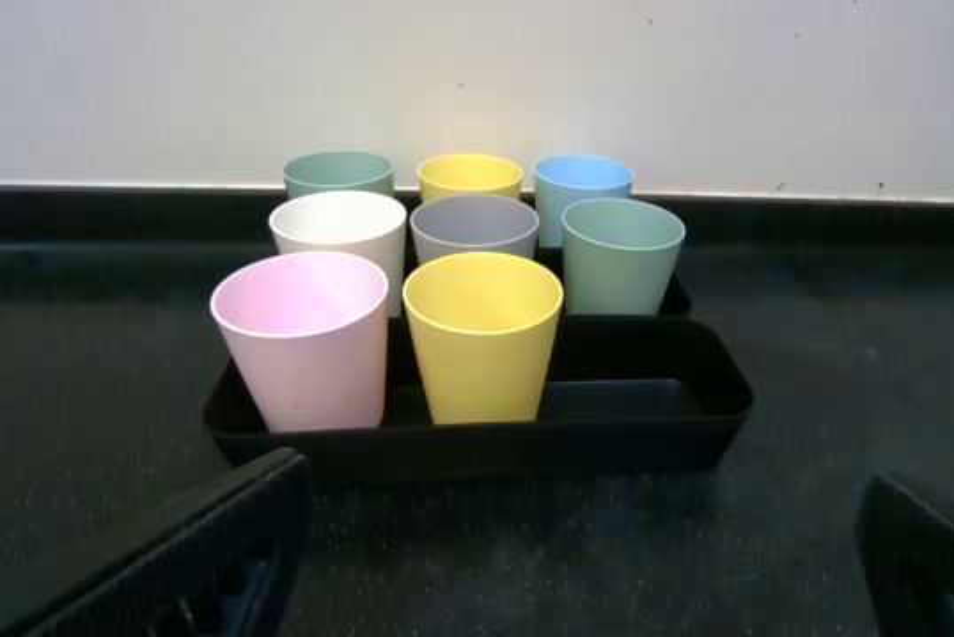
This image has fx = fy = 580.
[request] Would a 10 centimeters slot accommodate the yellow cup located at (483,297) widthwise? Write 1 for yes and 0 for no.
[reply] 1
[request] What is the depth value of the tray located at (648,396)? Give it in centimeters.
[reply] 36.3 centimeters
